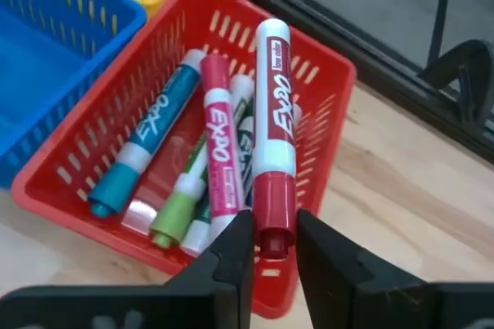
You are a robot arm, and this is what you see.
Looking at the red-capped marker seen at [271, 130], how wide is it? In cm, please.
1.5 centimeters or so.

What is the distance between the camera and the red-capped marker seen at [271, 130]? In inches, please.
Close to 4.6 inches.

